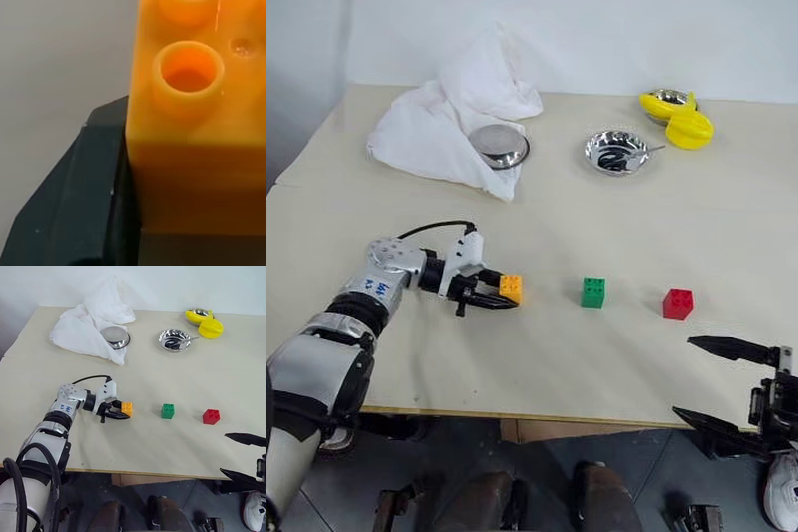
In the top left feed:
> Give the depth of the spot at <166, 57> relative to the camera. I need it in cm.
It's about 6.8 centimetres away.
> does the spot at <161, 126> exceed 5 centimetres in distance from the camera
Reply YES or NO.
YES
> From where this photo was taken, how far away is the orange-yellow cube located at <246, 99> (cm)?
Looks like 6.9 centimetres.
> What depth would a depth sensor at the camera report for the spot at <184, 209> (cm)?
About 8.6 centimetres.
> How far is the spot at <90, 210> from me, looking through this camera (cm)?
Somewhere near 6.5 centimetres.
> How far back from the lens is the spot at <151, 209> (cm)?
8.7 centimetres, roughly.
